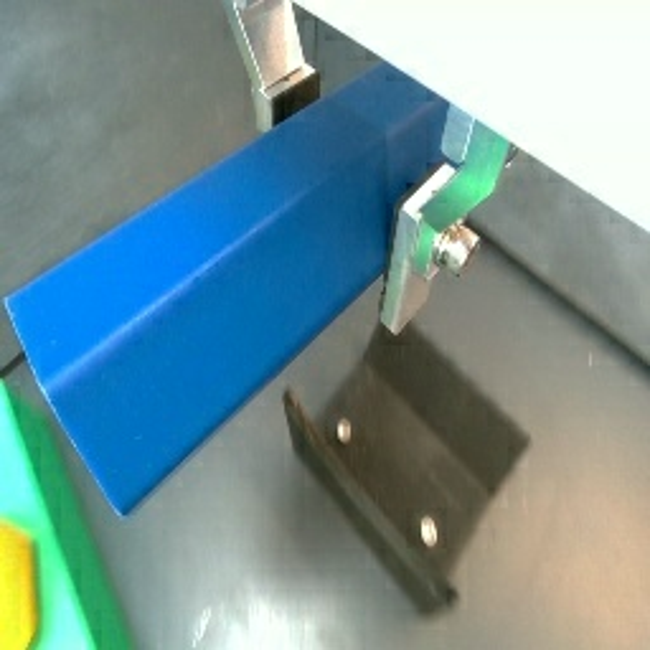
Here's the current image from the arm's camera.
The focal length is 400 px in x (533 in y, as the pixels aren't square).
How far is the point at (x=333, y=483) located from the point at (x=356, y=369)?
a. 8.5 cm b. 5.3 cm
a. 8.5 cm
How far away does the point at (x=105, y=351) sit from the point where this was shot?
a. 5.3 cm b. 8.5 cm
b. 8.5 cm
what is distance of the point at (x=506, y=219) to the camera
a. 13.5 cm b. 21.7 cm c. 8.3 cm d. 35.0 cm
d. 35.0 cm
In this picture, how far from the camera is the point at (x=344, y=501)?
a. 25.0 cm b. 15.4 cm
a. 25.0 cm
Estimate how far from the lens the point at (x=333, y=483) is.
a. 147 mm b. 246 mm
b. 246 mm
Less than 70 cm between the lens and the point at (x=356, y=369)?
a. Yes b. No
a. Yes
